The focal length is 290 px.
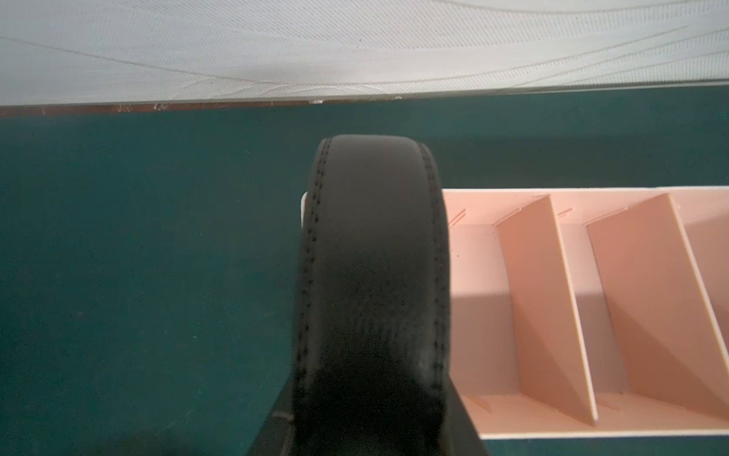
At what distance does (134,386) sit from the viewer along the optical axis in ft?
0.647

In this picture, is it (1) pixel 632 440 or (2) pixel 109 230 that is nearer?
(1) pixel 632 440

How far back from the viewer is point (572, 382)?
165 millimetres

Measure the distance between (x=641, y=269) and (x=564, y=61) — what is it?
18.5 centimetres

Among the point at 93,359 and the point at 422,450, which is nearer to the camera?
the point at 422,450

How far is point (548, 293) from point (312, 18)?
0.247 metres

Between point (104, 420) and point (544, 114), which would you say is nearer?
point (104, 420)

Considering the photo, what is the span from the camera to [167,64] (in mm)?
248

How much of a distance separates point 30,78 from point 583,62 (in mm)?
504

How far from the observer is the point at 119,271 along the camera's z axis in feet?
0.715

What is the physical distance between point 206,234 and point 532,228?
0.238 m

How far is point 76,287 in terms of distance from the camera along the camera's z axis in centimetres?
21.3

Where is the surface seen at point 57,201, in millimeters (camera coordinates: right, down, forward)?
(-256, -21, 231)

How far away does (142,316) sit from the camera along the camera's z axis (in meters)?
0.210

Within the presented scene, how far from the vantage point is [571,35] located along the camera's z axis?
0.829ft

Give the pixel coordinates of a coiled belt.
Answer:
(371, 273)

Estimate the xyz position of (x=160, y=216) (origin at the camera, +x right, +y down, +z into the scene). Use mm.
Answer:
(-166, -9, 231)

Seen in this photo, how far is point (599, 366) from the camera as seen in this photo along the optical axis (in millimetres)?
211
